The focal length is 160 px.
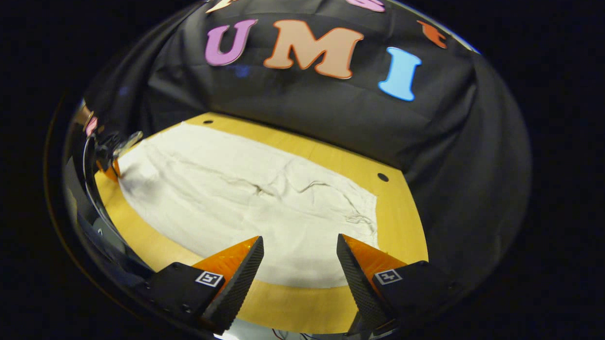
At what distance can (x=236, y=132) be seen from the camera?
611 millimetres

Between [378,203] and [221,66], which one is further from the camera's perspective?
[221,66]

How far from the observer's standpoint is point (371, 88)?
530mm

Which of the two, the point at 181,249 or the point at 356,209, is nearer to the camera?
the point at 181,249

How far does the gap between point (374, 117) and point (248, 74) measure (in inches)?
23.08

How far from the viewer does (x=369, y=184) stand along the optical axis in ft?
1.65

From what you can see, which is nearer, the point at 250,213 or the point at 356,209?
the point at 250,213

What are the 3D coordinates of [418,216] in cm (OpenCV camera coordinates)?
(39.9, 17.5, 41.1)

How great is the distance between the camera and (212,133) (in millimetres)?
559

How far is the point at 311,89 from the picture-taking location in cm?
57.8

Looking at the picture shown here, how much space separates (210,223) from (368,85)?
73.8 centimetres

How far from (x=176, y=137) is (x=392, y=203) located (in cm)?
84.2

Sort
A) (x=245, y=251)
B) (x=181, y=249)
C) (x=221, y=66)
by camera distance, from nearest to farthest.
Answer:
1. (x=245, y=251)
2. (x=181, y=249)
3. (x=221, y=66)

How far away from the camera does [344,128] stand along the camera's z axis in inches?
25.81

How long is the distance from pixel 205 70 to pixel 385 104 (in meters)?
0.86

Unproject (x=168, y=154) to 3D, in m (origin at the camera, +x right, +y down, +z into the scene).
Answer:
(-0.439, -0.063, 0.376)

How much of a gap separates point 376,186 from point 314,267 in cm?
38.2

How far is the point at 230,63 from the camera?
49.9 centimetres

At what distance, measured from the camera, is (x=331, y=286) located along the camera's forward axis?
0.645 ft

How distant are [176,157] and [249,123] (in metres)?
0.42

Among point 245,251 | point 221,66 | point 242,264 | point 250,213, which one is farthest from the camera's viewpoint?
point 221,66

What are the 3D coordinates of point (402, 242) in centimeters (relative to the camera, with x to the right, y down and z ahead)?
(26.4, 21.1, 30.9)

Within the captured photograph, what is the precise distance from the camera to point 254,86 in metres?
0.59
